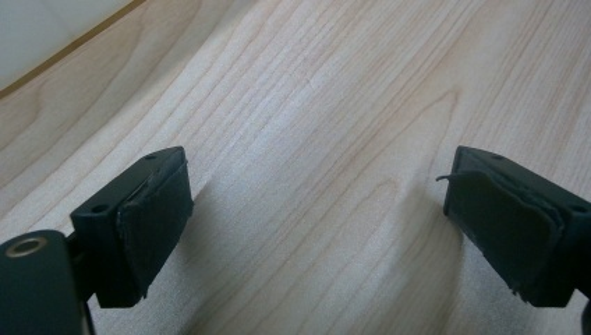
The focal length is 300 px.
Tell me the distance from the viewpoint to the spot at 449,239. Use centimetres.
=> 9.6 centimetres
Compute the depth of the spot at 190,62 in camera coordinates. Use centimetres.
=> 12.5 centimetres
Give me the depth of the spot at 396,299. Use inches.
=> 3.5 inches
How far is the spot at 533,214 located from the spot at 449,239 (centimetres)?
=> 3.6 centimetres
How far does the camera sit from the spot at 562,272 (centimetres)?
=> 6.0 centimetres
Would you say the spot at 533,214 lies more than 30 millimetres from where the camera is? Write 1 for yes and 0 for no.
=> 1
